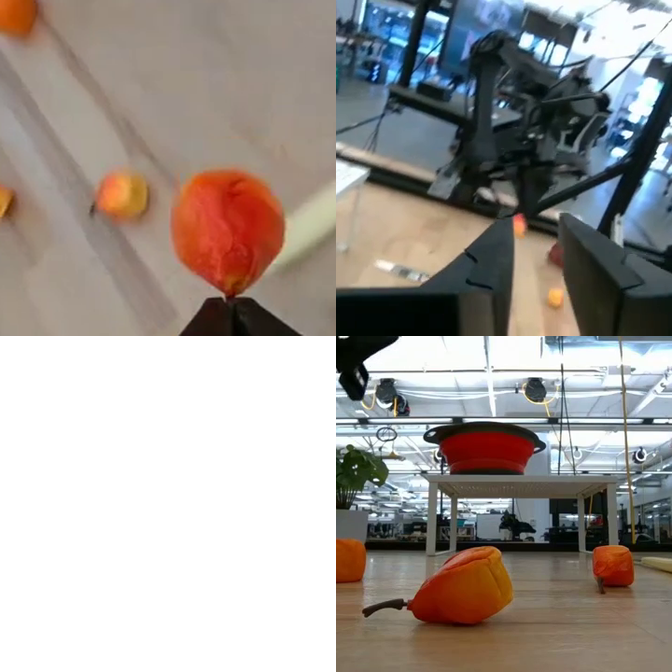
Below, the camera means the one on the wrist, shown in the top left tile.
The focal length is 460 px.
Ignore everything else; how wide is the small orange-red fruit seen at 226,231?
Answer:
My estimate is 2.9 cm.
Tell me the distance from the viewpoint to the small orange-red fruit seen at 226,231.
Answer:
The depth is 10.6 cm.
